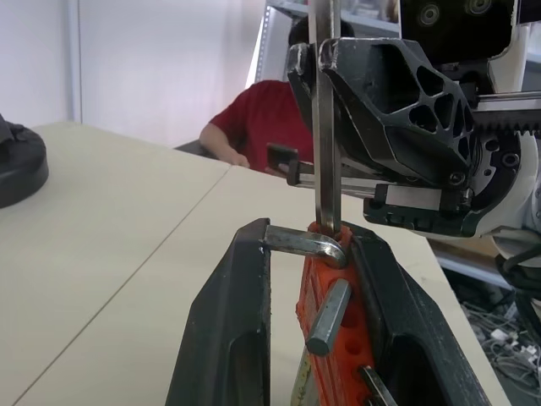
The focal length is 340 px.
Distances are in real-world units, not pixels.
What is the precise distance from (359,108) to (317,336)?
4.8 cm

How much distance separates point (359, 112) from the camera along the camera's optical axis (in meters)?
0.073

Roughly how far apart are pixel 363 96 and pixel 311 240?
3.6cm

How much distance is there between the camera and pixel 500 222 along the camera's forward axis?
0.406 feet

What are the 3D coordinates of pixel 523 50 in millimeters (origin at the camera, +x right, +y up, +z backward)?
(94, 57, -121)

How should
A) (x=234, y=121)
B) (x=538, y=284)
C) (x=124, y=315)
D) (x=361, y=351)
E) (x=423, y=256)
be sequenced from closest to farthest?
(x=361, y=351) < (x=538, y=284) < (x=124, y=315) < (x=423, y=256) < (x=234, y=121)

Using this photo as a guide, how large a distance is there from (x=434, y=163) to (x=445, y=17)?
6.7 cm

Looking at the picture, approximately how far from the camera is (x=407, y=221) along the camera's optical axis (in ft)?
0.378

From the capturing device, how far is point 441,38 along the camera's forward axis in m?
0.126

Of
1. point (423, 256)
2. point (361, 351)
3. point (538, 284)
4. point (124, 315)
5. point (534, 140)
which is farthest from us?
point (423, 256)

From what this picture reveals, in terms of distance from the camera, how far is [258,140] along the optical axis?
3.502 feet

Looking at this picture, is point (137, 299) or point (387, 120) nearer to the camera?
point (387, 120)

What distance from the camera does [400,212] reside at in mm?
116

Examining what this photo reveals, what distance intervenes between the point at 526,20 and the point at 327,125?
96 mm

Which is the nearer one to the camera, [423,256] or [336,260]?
[336,260]

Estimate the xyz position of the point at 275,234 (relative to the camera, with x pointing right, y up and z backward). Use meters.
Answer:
(0.002, -0.007, -0.083)

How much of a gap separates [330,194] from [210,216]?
1.357 feet

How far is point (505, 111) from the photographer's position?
0.338 feet

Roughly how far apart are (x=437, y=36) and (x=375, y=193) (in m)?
0.066

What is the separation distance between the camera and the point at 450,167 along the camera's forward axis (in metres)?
0.099

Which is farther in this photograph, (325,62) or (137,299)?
(137,299)

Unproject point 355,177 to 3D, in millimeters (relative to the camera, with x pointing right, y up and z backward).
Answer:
(33, 11, -127)

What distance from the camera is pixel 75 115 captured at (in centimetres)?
92.3
